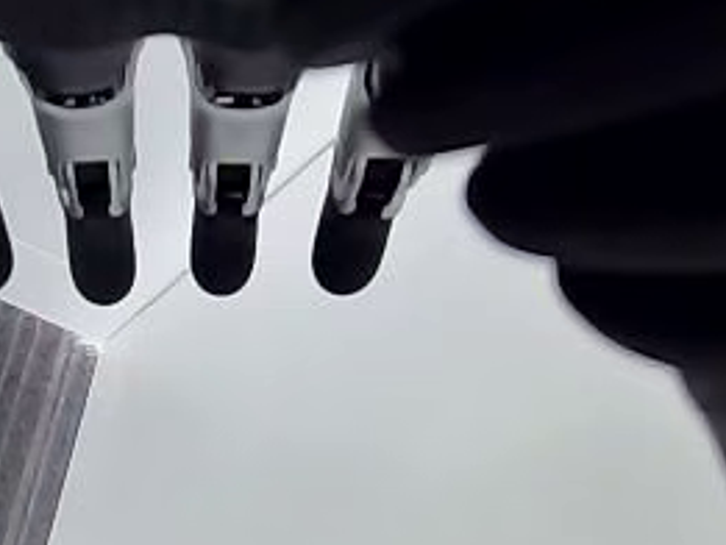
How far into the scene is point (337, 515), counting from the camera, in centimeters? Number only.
33.3
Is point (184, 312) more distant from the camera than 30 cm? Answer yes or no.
yes
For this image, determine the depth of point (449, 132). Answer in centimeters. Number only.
8.3
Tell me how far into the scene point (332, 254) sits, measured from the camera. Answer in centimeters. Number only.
15.8
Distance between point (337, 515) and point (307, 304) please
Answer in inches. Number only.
5.3
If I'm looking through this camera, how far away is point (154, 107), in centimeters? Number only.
43.9
